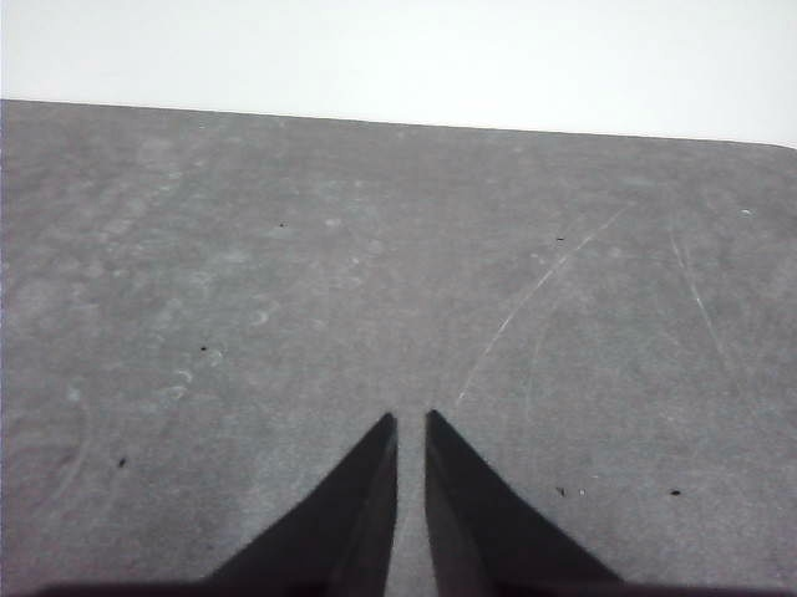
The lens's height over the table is twenty-one centimetres.
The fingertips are twelve centimetres off the table.
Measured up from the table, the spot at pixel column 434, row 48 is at nine centimetres.
